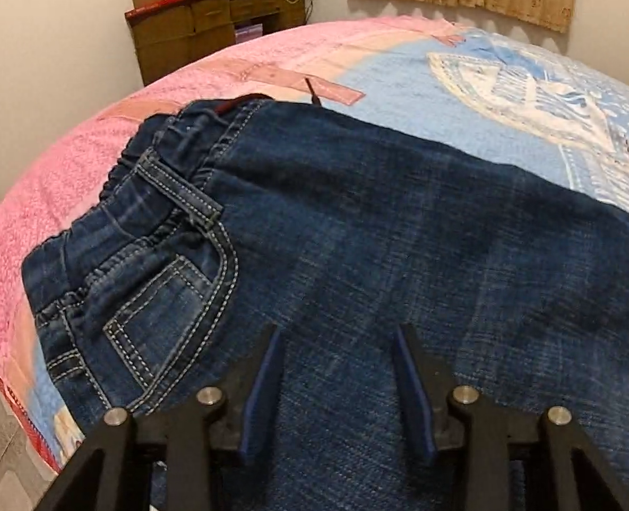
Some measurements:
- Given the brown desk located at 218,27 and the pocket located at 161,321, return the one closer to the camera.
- the pocket
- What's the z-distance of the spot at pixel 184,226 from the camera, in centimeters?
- approx. 15.6 cm
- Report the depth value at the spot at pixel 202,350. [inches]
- approx. 4.8 in
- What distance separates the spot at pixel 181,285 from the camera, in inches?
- approx. 5.6 in
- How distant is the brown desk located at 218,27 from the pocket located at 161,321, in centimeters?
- approx. 183.2 cm
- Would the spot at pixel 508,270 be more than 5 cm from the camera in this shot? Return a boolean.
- true
